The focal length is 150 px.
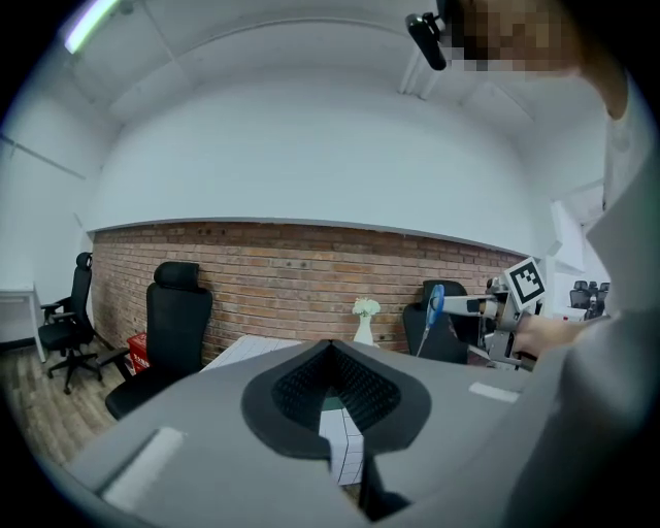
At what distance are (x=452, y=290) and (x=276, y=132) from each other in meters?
1.455

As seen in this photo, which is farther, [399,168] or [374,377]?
[399,168]

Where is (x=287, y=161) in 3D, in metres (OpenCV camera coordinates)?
(-0.236, -0.576, 0.773)

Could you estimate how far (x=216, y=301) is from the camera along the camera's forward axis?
2.729ft

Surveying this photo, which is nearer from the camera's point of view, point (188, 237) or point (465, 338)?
point (465, 338)

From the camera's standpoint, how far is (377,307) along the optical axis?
2.438ft

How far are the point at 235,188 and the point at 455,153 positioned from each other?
1.573 meters

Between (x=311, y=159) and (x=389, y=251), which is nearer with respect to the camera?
(x=311, y=159)

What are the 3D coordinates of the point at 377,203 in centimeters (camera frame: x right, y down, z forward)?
(26.2, -32.1, 78.7)

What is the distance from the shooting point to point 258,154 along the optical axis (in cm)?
76.6

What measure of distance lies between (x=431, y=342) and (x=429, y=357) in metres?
0.084

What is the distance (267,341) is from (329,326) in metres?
0.362

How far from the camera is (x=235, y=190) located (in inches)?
29.32

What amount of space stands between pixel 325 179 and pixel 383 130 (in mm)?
591

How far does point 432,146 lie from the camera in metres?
0.849

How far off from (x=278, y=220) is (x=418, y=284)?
914 millimetres

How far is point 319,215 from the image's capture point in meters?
0.763

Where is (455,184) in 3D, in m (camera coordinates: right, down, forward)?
(0.875, -0.552, 0.838)

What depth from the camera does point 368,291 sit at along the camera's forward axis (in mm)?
889

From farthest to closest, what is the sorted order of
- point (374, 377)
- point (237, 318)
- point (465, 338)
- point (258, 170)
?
point (237, 318), point (258, 170), point (465, 338), point (374, 377)

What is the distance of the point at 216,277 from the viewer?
0.842 m

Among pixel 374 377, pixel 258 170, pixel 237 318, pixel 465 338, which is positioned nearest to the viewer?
pixel 374 377

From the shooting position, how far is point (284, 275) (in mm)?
867
